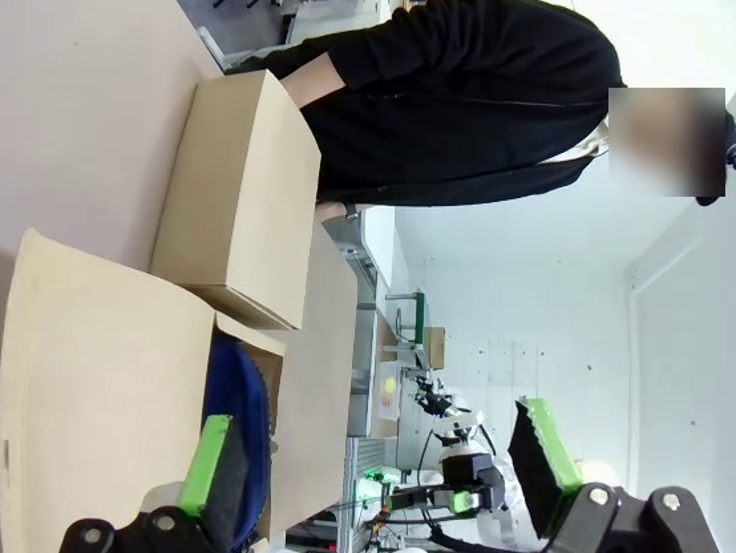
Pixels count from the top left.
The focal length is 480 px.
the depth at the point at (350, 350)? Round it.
1.2 meters
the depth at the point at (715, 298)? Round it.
2.3 meters
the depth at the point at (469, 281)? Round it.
3.8 meters
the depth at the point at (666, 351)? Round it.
2.8 meters
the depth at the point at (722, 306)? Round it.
2.2 meters
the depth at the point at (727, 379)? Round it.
2.0 meters
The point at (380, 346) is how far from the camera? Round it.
2.1 meters
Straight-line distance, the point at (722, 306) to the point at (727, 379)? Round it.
0.4 meters
